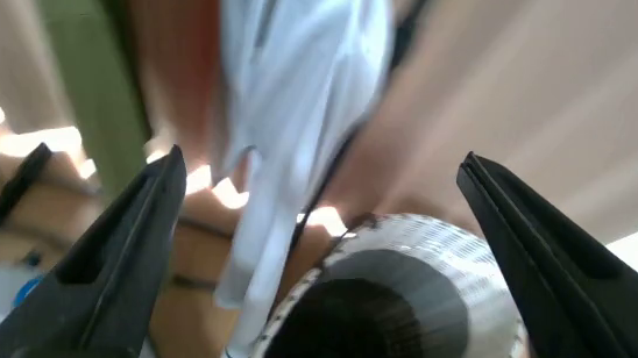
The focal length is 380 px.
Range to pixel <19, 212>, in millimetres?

The camera is separated from pixel <19, 212> by 923 mm.

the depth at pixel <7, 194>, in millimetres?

In this image, the depth of pixel <7, 194> is roughly 932 mm.

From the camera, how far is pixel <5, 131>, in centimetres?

The camera sees pixel <5, 131> at a depth of 99.0 cm.

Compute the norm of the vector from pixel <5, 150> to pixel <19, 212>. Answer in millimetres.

The straight-line distance between pixel <5, 150> and pixel <19, 212> is 190 mm.

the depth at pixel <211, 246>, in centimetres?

Seen from the camera, pixel <211, 246> lies at a depth of 98.5 cm.

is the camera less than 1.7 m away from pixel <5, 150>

yes

